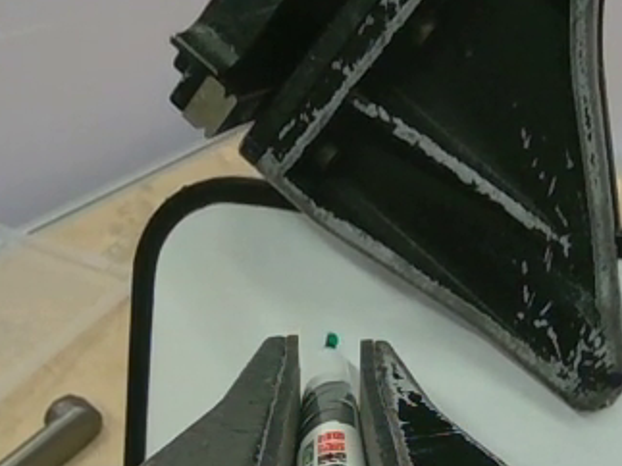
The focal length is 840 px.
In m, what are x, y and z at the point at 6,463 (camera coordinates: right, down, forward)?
(-0.158, 0.120, 0.442)

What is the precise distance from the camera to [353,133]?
15.6 cm

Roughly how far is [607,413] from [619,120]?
521 mm

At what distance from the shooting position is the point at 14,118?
0.646 meters

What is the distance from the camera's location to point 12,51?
0.619m

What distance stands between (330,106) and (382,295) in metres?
0.049

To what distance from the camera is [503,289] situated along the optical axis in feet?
0.524

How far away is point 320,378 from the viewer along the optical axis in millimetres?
136

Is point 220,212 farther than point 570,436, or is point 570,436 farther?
point 220,212

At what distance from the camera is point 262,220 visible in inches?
7.39

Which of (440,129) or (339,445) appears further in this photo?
(440,129)

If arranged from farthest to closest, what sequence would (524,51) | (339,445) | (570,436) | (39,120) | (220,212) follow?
(39,120) > (220,212) > (570,436) > (524,51) > (339,445)

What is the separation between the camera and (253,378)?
12.2 cm

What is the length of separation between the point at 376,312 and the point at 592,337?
0.045 metres

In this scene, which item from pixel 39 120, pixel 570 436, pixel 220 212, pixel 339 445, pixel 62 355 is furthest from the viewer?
pixel 39 120

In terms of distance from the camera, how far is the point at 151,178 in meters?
0.677

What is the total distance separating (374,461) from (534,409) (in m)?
0.077

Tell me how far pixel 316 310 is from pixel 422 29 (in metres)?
0.067

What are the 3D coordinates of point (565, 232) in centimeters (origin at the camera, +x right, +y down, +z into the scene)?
(4.7, 0.0, 15.2)

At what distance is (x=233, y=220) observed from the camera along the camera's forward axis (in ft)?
0.624

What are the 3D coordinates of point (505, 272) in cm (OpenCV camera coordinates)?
(3.7, 0.7, 15.9)

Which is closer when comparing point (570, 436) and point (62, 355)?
point (570, 436)
